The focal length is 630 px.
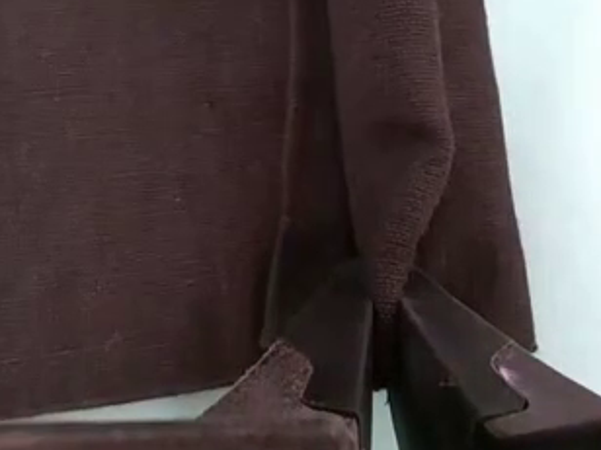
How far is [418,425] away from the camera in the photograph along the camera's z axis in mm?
81

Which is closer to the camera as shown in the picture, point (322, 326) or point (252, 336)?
point (322, 326)

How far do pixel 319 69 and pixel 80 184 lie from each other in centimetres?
5.1

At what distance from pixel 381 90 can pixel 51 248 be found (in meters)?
0.068

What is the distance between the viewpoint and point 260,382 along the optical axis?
0.067 metres

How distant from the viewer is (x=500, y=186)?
11.7cm

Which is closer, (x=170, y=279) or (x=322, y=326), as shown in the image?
(x=322, y=326)

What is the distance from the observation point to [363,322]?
0.082 meters

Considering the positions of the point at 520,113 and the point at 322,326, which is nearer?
the point at 322,326

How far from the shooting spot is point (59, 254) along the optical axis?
0.392 ft

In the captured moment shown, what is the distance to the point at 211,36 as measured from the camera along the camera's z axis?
125mm

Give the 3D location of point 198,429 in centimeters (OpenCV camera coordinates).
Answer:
(-0.6, 1.2, 3.7)

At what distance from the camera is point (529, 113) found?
121mm

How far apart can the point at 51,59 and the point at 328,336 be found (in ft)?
0.268

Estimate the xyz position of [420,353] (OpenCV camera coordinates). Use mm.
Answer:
(15, 16, 78)

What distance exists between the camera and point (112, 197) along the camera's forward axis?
0.398 feet

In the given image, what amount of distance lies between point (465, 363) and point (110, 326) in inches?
2.85
